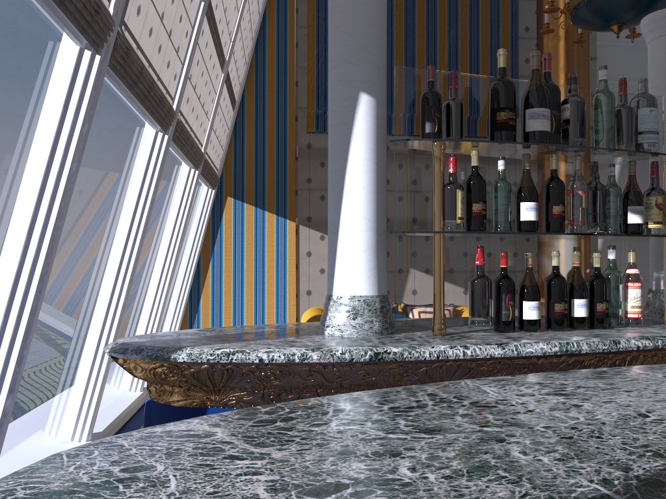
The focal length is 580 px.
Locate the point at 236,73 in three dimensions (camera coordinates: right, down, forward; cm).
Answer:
(-119, -200, 632)

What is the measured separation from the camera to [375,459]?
609 mm

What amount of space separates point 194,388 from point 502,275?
946 millimetres

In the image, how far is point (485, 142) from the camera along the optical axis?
5.35 ft

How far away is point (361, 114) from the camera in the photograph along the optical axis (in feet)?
5.46

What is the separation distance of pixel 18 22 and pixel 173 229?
70.9 ft

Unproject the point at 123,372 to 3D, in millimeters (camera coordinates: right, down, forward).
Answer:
(-4168, 2204, 10857)

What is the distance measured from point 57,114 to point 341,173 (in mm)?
1408

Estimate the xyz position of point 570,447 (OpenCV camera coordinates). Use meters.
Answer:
(0.25, 0.22, 0.65)

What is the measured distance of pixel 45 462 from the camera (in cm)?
60

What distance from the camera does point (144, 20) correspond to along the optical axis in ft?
9.54

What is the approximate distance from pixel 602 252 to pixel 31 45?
25.3 m

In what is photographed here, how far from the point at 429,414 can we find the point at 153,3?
2880 millimetres

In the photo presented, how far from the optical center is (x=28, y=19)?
22190mm

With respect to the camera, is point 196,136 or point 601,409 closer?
point 601,409

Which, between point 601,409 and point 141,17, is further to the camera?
point 141,17

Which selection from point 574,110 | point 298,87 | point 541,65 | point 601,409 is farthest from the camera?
point 298,87

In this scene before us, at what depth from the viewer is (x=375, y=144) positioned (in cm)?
168

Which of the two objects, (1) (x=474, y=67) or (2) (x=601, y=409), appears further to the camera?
(1) (x=474, y=67)

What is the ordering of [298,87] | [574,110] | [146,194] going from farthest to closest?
[298,87] > [146,194] > [574,110]

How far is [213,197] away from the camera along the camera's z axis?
22.4 ft

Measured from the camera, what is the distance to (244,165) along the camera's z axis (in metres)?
6.96

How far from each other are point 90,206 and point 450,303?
23475mm
